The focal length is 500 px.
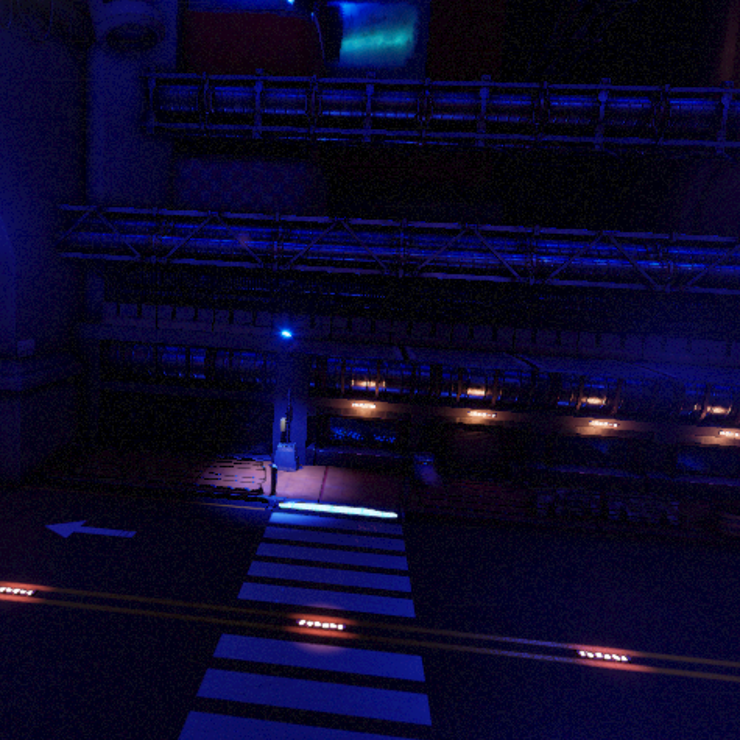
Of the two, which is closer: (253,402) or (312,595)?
(312,595)

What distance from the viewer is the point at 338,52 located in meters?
30.6

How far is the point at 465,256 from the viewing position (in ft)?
64.2

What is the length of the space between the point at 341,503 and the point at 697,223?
1026 inches

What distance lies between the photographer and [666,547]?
18309mm

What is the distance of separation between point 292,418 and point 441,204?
17.5 meters

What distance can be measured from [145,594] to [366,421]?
12081 millimetres

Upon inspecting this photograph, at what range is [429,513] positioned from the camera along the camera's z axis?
18.7 m

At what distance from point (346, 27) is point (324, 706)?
3478 centimetres

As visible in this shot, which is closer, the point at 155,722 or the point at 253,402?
the point at 155,722

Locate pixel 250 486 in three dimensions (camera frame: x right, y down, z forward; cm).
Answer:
(-474, 451, 1934)

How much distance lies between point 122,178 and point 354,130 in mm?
10856

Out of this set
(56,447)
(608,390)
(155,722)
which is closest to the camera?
(155,722)

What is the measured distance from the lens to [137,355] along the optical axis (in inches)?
852

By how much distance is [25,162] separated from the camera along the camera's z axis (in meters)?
17.0

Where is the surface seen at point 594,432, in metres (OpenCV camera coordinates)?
(9.34, 2.56, 22.25)

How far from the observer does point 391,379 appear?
21930 mm

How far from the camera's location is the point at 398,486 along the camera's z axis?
68.2ft

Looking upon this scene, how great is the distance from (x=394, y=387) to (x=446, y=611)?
404 inches

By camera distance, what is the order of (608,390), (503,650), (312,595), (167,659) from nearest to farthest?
(167,659) → (503,650) → (312,595) → (608,390)

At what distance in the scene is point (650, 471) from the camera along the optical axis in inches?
901

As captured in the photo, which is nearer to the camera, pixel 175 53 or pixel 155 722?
pixel 155 722

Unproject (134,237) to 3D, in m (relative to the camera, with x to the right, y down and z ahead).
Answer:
(-9.65, -5.42, 19.27)
